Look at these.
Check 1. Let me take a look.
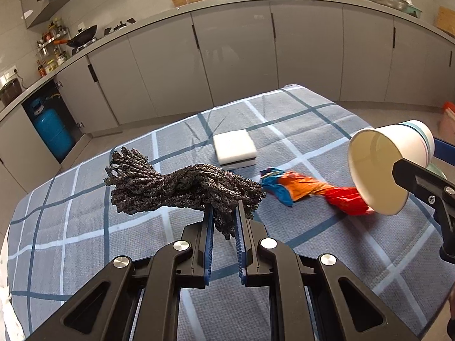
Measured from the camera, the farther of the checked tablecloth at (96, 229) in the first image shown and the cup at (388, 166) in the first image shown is the checked tablecloth.
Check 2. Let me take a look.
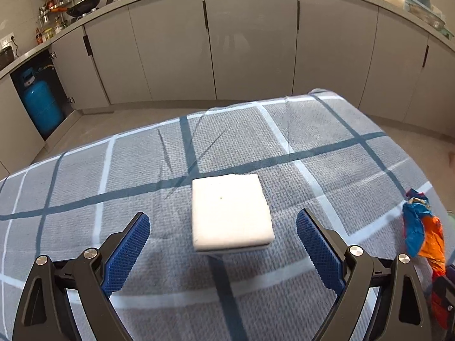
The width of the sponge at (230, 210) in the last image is 5.6 centimetres.
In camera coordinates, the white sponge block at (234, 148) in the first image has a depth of 27.7 centimetres.
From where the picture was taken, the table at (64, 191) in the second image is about 18.8 centimetres away.
